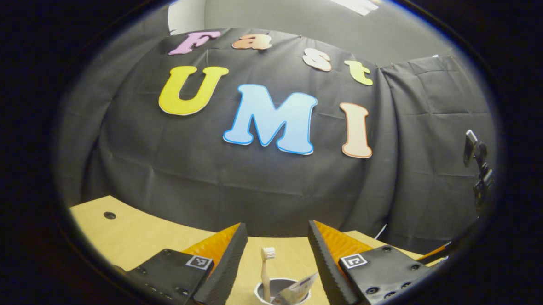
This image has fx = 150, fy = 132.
Measured from the camera, pixel (299, 180) is 68.0 centimeters away.
The camera sees pixel (220, 173) at a depth of 61.7 centimeters.
Pixel (305, 254) appears at a camera distance of 36.1 centimeters.
The distance from the camera to pixel (288, 159) comes out to 68.7 centimeters.
From the lens, pixel (221, 106) is about 66.3 centimeters away.
Pixel (270, 213) has a depth from the camera of 62.9 centimeters.
